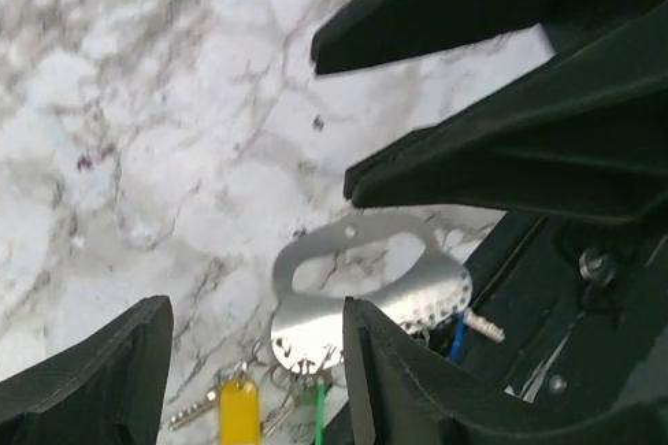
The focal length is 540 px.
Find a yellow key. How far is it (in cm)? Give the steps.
Location: (238, 397)
Opposite edges: (221, 423), (259, 421)
Apparent size = √((259 − 221)² + (423 − 421)²) = 38 px
Actual size ≈ 2.1 cm
Depth = focal length × actual size / apparent size = 540 × 2.1 / 38 = 29.8 cm
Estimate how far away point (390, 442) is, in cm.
9.8
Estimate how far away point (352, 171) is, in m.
0.145
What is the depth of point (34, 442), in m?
0.071
